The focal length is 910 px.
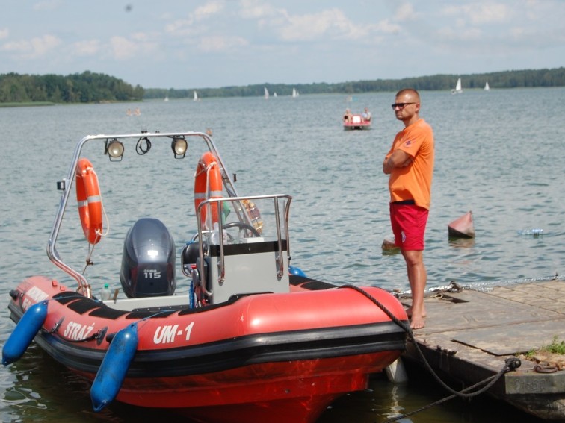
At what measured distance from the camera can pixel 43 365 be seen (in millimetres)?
8166

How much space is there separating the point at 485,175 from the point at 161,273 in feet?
54.7

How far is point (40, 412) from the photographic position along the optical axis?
7068mm

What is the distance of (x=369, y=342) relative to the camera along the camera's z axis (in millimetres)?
5469

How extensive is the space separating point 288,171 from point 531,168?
273 inches

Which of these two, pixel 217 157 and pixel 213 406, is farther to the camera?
pixel 217 157

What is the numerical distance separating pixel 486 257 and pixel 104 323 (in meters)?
7.31

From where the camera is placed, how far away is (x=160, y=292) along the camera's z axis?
8095 mm

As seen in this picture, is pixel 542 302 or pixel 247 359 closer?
pixel 247 359

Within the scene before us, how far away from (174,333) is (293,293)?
0.79 meters

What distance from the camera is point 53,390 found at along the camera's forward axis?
751 cm

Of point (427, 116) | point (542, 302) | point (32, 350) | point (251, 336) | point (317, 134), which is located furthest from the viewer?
point (427, 116)

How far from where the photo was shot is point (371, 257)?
1282 centimetres

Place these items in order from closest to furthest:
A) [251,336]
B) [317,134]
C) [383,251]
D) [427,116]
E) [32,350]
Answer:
[251,336], [32,350], [383,251], [317,134], [427,116]

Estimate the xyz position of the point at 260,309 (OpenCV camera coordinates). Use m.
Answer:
(-0.13, 0.58, 5.37)

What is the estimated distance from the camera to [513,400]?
5622 millimetres

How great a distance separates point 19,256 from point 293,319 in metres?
9.17

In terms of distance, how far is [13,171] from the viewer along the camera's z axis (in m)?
29.3

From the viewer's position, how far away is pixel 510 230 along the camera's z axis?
14528mm

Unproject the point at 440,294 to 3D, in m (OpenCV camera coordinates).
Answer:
(1.35, 0.71, 7.82)

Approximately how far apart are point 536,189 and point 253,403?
15167mm

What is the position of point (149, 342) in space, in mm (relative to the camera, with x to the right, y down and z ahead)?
(-857, 845, 5860)

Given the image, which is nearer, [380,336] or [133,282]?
[380,336]
